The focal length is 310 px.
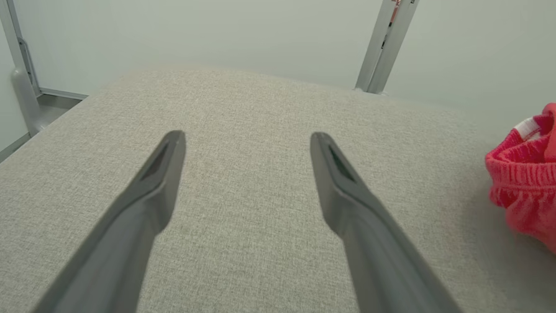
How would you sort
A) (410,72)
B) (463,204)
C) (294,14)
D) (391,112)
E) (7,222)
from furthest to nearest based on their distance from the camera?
(410,72) → (294,14) → (391,112) → (463,204) → (7,222)

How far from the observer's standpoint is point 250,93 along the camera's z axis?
42.4cm

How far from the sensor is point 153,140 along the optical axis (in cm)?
31.2

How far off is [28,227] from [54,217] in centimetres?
1.9

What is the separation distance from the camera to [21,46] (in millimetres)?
769

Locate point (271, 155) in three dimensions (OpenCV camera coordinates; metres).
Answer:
(-0.007, -0.002, 0.317)

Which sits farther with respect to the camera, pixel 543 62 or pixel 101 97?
pixel 543 62

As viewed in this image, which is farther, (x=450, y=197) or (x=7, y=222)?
(x=450, y=197)

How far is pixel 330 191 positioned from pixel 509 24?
0.850 metres

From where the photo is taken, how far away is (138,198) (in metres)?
0.074

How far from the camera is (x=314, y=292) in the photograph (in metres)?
0.222

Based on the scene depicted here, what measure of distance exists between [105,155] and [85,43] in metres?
0.685

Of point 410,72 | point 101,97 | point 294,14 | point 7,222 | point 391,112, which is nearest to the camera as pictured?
point 7,222

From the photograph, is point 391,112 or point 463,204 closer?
point 463,204

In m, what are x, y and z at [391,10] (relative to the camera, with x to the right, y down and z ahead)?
(0.261, -0.336, 0.700)

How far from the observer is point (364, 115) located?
41.5cm

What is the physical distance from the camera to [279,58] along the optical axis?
777 millimetres

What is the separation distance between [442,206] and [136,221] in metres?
0.296

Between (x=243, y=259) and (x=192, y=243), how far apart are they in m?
0.041

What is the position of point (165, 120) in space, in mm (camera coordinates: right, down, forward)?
(-133, -43, 343)

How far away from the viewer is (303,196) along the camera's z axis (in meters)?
0.282

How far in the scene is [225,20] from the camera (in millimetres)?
722

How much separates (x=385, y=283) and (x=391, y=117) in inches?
15.44
